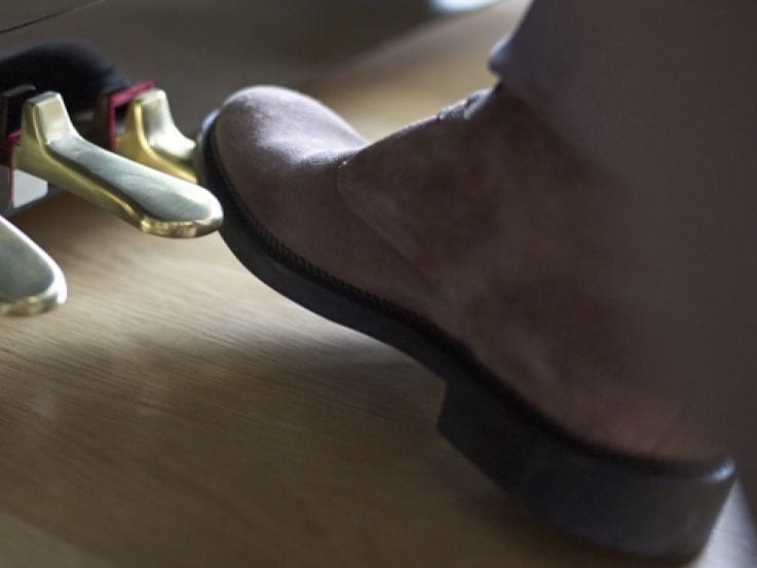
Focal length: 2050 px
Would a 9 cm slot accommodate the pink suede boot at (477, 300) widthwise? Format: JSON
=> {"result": false}
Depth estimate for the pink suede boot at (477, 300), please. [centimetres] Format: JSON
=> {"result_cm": 88.2}
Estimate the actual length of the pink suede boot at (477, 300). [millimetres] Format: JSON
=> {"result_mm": 272}
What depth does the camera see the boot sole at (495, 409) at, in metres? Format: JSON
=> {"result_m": 0.876}
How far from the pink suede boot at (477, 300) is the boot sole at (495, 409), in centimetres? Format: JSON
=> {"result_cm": 4.8}
